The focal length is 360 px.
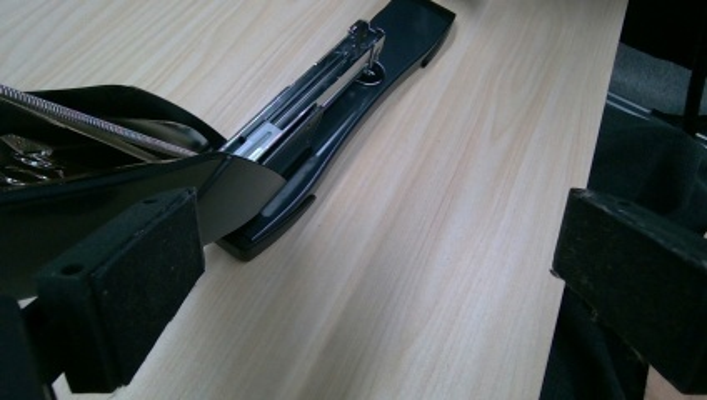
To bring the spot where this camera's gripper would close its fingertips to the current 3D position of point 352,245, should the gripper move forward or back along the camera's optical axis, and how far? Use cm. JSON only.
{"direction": "forward", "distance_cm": 8.2}

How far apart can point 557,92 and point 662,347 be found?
24.3cm

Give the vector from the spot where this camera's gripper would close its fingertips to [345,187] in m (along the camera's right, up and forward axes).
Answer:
(-0.014, 0.009, 0.098)

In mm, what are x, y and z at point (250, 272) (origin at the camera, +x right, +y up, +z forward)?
(-51, -36, 182)

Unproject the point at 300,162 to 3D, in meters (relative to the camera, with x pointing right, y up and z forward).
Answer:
(-0.028, 0.020, 0.196)

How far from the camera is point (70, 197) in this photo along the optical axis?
2.84 inches

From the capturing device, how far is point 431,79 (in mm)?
254

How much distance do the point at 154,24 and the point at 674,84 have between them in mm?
1543

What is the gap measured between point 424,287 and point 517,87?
16.8cm

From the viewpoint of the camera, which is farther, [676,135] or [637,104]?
[637,104]

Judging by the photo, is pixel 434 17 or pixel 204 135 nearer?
pixel 204 135

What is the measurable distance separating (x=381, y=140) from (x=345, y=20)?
0.110 meters

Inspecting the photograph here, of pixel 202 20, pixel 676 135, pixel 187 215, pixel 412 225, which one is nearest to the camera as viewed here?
pixel 187 215

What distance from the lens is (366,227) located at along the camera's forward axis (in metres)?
0.199

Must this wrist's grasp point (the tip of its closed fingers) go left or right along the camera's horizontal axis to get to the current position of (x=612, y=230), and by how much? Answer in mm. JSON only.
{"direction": "right", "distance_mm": 45}

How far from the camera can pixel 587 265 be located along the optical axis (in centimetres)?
8.4

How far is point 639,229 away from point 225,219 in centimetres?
12.1

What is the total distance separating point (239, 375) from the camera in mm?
161

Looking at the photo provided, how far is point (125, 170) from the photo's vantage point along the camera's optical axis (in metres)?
0.074

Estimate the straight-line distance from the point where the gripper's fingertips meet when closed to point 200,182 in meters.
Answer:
0.055

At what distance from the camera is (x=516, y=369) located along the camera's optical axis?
0.577ft

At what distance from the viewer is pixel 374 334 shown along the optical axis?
6.91 inches

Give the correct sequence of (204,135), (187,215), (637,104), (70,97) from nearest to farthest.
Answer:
1. (187,215)
2. (70,97)
3. (204,135)
4. (637,104)

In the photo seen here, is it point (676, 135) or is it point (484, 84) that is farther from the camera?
point (676, 135)

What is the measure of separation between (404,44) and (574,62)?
143 millimetres

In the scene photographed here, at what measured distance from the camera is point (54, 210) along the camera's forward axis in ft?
0.236

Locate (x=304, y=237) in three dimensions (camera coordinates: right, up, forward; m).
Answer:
(-0.026, -0.020, 0.193)
